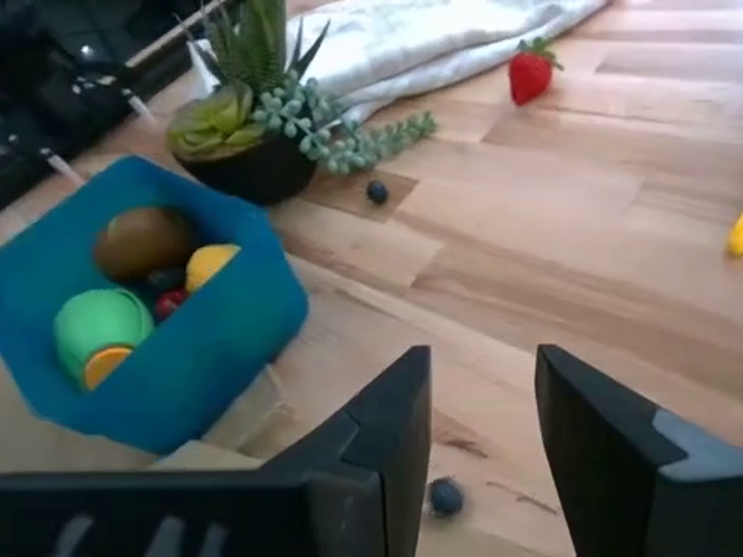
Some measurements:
### If the arm adds an item to the left end of the row formed by the plant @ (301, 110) and the strawberry @ (534, 62), which one does it go next to, the plant or the strawberry @ (534, 62)?
the plant

### Of the two upright gridlines in a rule-of-thirds overlay, which one, left or right, is more distant from the strawberry @ (534, 62)?
left

